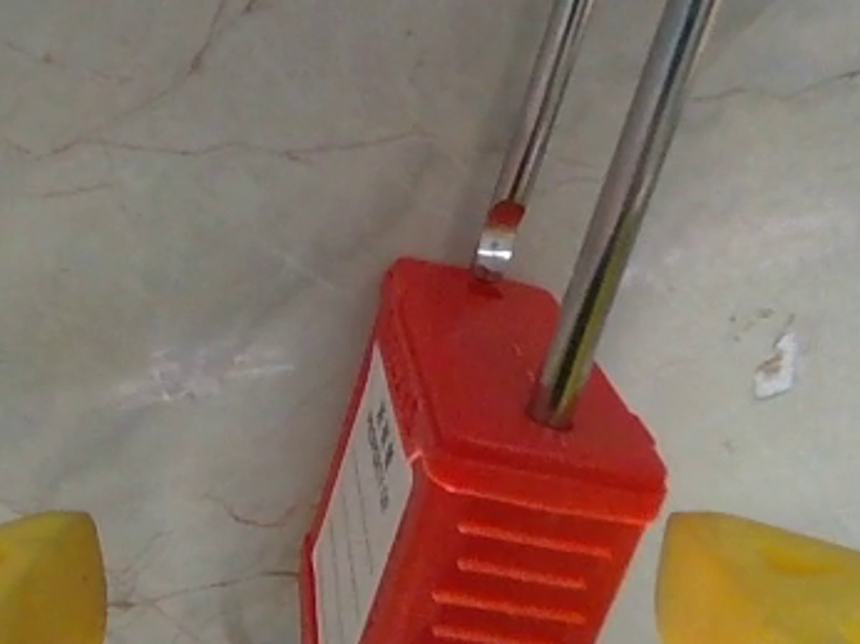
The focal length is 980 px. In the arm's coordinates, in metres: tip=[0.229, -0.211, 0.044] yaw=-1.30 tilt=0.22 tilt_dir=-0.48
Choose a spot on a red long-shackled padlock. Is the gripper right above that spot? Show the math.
Red long-shackled padlock: pixel (475, 593)
Where the gripper would land: (381, 566)
Gap right in the picture ≈ 0.006 m
Gap up in the picture ≈ 0.006 m, after correcting for the viewing angle (in raw pixels, the point is below the landing spot)
Picture right, in the arm's axes = (cos(yaw), sin(yaw)) = (cos(-1.30), sin(-1.30)) = (0.267, -0.964)
Picture up, in the arm's axes = (-sin(yaw), cos(yaw)) = (0.964, 0.267)
Move = gap right × picture right + gap up × picture up = 0.006 × (0.267, -0.964) + 0.006 × (0.964, 0.267) = (0.007, -0.004) m
New position = tip + move = (0.229, -0.211) + (0.007, -0.004) = (0.236, -0.215) m
Distance to move = √(0.007² + (-0.004)²) = 0.008 m
Lined up (within 0.02 m)? 0.008 < 0.02, so yes
